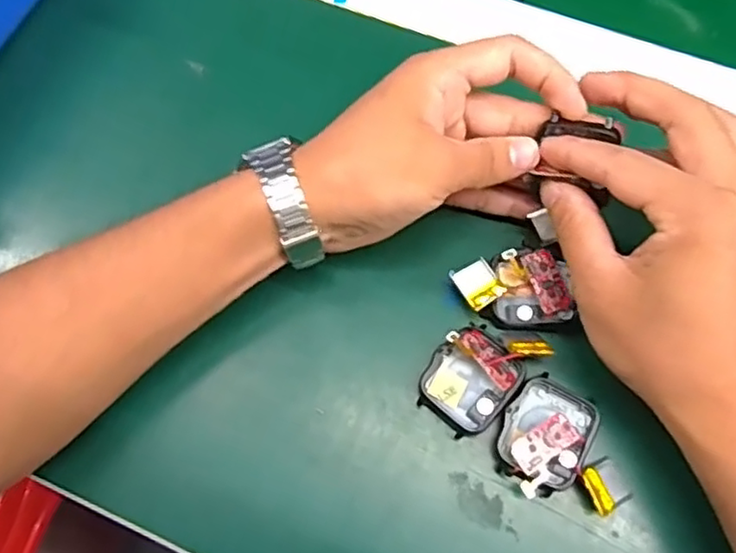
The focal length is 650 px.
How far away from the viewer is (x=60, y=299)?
26.5cm

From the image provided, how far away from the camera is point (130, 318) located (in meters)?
0.269

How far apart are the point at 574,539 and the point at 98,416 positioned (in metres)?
0.218

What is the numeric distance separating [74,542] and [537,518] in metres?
1.002

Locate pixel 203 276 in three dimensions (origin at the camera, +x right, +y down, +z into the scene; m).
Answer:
(-0.070, 0.000, 0.276)

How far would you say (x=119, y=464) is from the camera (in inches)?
11.63

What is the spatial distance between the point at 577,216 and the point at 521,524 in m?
0.137

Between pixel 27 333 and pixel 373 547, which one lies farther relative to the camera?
pixel 373 547

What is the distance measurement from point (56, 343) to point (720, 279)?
25.5 centimetres

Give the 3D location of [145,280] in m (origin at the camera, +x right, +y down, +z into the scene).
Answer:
(-0.092, 0.002, 0.269)

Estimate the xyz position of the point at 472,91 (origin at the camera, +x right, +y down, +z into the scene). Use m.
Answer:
(0.048, -0.084, 0.295)

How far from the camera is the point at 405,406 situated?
1.017 ft

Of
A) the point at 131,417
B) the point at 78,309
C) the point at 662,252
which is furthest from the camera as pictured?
the point at 131,417

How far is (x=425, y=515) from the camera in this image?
0.956 ft

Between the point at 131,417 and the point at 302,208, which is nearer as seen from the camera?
the point at 302,208

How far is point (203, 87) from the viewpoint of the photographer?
369 millimetres

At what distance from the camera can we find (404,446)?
304mm

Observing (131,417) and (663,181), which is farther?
(131,417)

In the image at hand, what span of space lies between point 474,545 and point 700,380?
11.9 cm

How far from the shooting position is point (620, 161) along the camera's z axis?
0.841 feet

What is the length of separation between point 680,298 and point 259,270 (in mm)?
170

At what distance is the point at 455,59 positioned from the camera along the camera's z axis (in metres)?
0.277

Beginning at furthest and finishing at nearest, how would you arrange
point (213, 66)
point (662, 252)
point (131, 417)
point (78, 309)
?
point (213, 66), point (131, 417), point (78, 309), point (662, 252)
